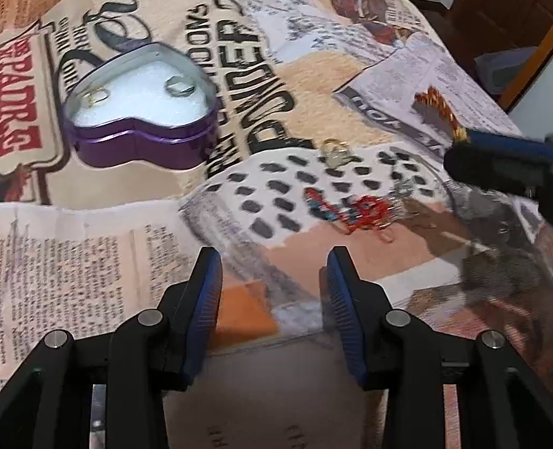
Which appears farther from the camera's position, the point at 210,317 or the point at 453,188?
the point at 453,188

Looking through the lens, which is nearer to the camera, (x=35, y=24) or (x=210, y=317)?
(x=210, y=317)

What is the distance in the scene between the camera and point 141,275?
0.493 ft

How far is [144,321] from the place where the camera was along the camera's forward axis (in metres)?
0.079

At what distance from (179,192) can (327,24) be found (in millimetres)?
247

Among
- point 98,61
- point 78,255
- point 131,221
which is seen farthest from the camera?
point 98,61

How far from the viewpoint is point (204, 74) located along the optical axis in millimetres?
195

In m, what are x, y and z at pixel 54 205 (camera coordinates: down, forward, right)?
(-0.006, 0.155, -0.126)

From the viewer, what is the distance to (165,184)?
0.185 m

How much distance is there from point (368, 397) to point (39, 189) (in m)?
0.195

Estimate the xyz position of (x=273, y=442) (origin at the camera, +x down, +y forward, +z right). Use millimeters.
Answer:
(77, 95, -1)

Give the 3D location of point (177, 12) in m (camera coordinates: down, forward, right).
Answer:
(-0.196, 0.250, -0.095)

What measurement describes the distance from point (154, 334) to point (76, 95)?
6.89 inches

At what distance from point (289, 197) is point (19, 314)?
0.491 feet

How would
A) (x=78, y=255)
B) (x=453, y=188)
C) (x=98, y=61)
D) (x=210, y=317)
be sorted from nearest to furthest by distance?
(x=210, y=317), (x=78, y=255), (x=453, y=188), (x=98, y=61)

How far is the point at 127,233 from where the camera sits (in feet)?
0.529

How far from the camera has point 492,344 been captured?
6.7cm

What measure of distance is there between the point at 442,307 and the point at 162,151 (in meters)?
0.168

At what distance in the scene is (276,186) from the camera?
16.2cm

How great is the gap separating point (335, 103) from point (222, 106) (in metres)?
0.083

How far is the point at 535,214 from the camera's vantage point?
0.724 ft

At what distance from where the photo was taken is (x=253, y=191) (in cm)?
15.9
